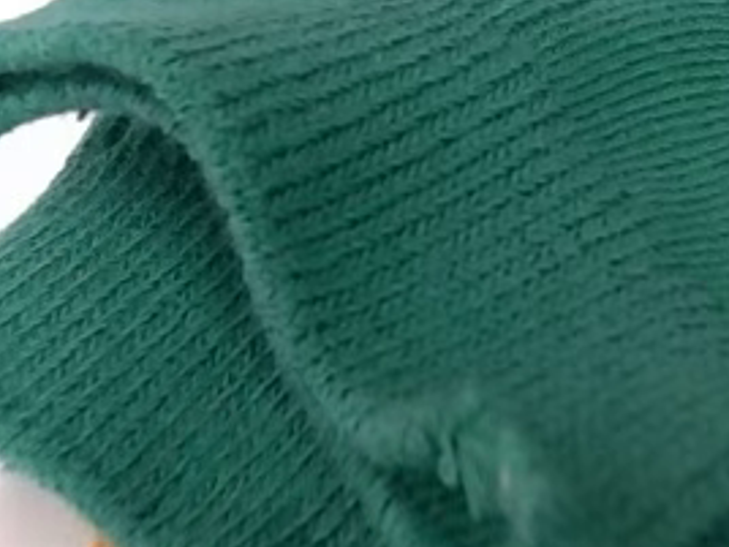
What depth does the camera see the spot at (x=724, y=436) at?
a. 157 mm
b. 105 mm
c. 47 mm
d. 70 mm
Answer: d.
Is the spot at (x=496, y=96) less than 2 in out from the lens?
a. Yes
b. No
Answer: b.
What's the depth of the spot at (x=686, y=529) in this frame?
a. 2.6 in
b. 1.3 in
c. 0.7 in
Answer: a.
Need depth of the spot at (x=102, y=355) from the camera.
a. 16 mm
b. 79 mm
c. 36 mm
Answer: b.
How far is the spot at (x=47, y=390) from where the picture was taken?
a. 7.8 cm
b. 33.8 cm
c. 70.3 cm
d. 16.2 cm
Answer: a.
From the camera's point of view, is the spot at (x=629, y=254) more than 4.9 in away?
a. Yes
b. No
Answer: b.
